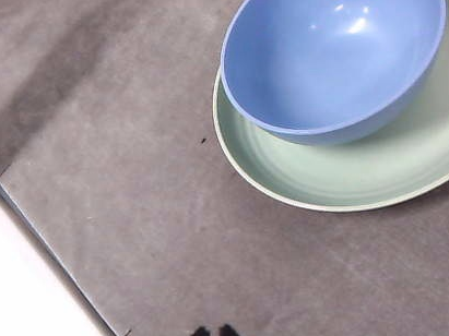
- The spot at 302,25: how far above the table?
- Its height is 1.1 in.
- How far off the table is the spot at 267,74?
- It's 1.2 in up.
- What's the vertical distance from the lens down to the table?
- The camera is at 11.9 in.
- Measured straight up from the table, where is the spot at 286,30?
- It's 1.3 in up.
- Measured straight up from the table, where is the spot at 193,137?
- It's 0.0 in up.
